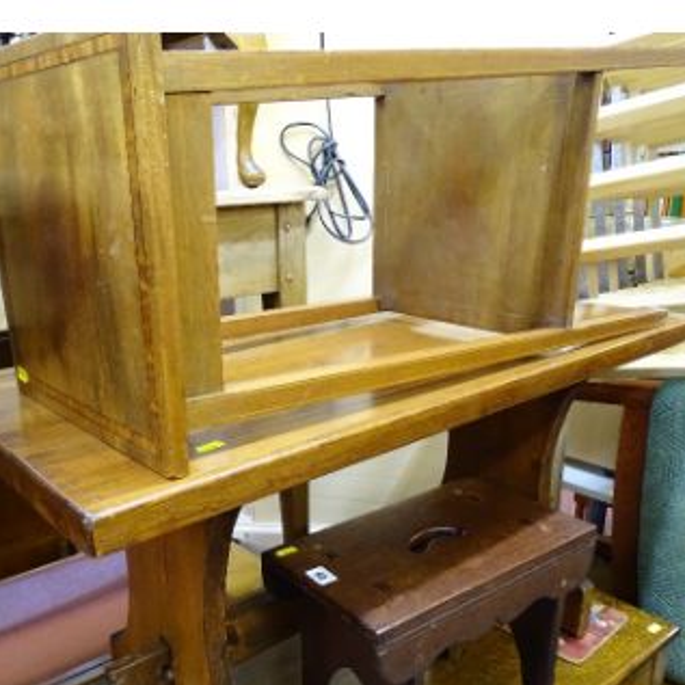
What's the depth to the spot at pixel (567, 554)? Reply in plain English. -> It's roughly 822 mm from the lens.
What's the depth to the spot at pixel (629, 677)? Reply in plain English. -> It's roughly 957 mm from the lens.
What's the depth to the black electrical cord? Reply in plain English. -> It's roughly 1404 mm from the lens.
